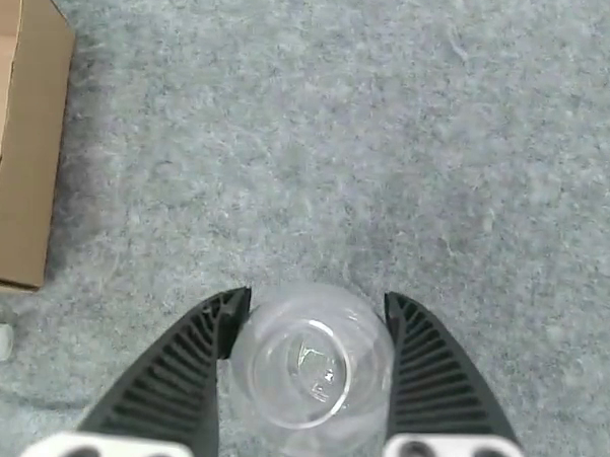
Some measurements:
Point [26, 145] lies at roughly twenty-two centimetres from the camera.
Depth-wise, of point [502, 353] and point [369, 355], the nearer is point [369, 355].
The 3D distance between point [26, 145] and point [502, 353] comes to twenty-six centimetres.
